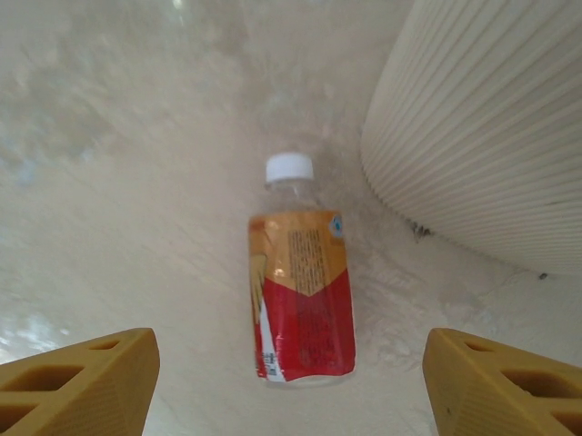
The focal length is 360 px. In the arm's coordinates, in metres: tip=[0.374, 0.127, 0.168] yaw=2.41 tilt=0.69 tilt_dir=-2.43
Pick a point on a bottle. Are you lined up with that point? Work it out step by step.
Bottle: pixel (303, 295)
Spot straight below the gripper: (273, 320)
Offset right in the image ≈ 0.016 m
Offset up in the image ≈ 0.013 m
Image right, in the arm's axes = (cos(yaw), sin(yaw)) = (cos(2.41), sin(2.41)) = (-0.744, 0.668)
Image up, in the arm's axes = (-sin(yaw), cos(yaw)) = (-0.668, -0.744)
Move = offset right × image right + offset up × image up = 0.016 × (-0.744, 0.668) + 0.013 × (-0.668, -0.744) = (-0.021, 0.001) m
Goal = tip + move = (0.374, 0.127) + (-0.021, 0.001) = (0.353, 0.128) m
Distance to move = √((-0.021)² + 0.001²) = 0.021 m
Lined up (within 0.02 m)? 0.021 ≥ 0.02, so no
